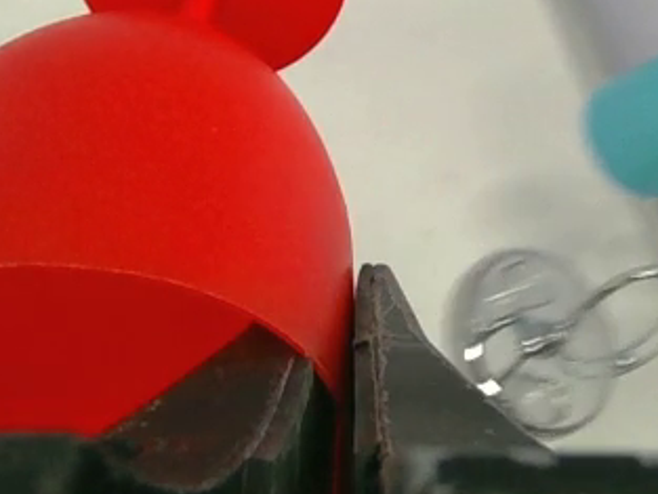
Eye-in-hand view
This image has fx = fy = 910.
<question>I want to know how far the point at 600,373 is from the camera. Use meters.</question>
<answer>Roughly 0.706 meters from the viewpoint.</answer>
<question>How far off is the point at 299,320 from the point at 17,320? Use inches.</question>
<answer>They're about 1.3 inches apart.</answer>
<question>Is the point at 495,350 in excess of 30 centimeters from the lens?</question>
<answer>Yes</answer>
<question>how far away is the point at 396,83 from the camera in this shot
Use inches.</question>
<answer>Roughly 28.6 inches from the viewpoint.</answer>
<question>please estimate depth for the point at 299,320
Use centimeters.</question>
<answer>I'd say 11.2 centimeters.</answer>
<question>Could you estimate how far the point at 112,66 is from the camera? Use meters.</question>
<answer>About 0.131 meters.</answer>
